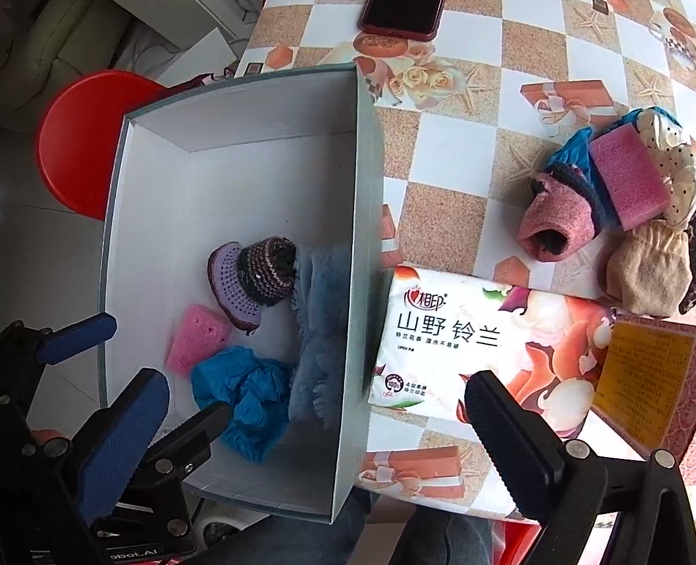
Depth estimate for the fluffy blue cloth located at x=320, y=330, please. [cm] Maybe 24.4 cm.
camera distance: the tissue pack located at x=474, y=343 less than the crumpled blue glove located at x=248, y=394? Yes
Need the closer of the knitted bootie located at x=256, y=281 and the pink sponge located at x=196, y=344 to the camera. It looks like the knitted bootie is nearer.
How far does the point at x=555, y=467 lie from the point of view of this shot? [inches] About 2.5 in.
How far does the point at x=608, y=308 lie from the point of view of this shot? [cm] Roughly 18.5 cm.
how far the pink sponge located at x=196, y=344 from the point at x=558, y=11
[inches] Around 19.1 in.
